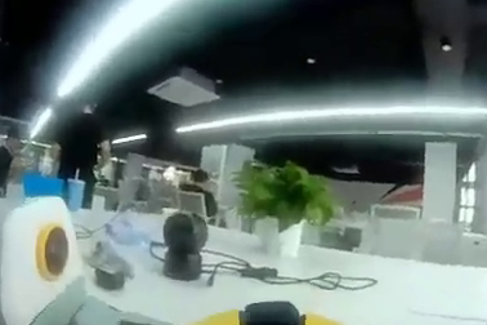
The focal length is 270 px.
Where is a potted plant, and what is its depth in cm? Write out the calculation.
Position in the image: (285, 195)
Edge pixels: (255, 227), (307, 171)
Span in pixels = √((307 − 255)² + (227 − 171)²) = 76 px
True span ≈ 24.5 cm
Depth = focal length × true span / span in pixels = 270 × 24.5 / 76 = 87.0 cm
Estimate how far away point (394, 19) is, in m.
2.063
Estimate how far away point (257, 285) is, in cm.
53.3
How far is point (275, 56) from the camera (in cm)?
294.0
